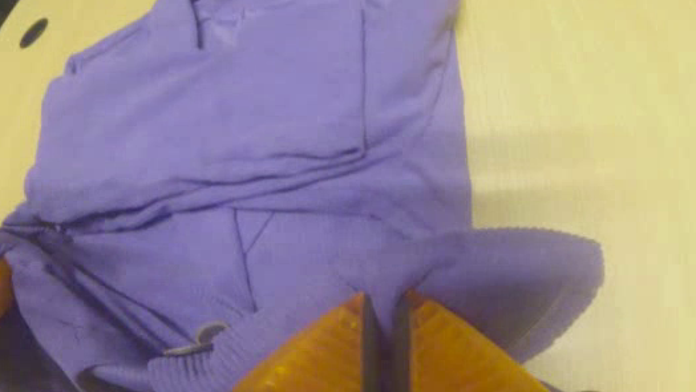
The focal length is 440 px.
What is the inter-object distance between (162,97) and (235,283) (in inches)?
5.76

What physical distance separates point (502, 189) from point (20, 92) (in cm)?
46.5

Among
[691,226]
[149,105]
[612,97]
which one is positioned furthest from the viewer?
[149,105]

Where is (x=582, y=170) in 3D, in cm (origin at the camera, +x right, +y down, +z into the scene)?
(11.6, -1.2, 19.6)

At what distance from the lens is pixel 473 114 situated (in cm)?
22.4

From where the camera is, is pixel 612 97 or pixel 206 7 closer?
pixel 612 97

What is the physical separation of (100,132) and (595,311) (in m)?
0.312

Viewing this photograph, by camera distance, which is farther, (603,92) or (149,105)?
(149,105)

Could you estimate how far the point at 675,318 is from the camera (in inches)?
6.10

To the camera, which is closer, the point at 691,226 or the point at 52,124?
the point at 691,226

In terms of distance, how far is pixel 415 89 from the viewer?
0.221m

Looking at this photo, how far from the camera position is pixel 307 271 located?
0.683ft

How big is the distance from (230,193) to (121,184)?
2.88 inches

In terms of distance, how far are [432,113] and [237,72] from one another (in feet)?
0.407

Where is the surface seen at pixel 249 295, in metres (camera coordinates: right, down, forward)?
(-0.049, 0.056, 0.208)

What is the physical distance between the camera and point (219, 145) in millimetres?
228

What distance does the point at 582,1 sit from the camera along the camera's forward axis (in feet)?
0.786

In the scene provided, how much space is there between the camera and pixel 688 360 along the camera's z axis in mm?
144

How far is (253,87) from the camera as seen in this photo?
0.247 meters

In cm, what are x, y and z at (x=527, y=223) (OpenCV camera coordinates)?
(8.4, 1.6, 19.3)

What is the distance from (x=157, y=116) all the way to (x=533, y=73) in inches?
9.10

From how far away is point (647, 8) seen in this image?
226 mm

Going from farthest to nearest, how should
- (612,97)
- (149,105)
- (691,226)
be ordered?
(149,105) > (612,97) > (691,226)
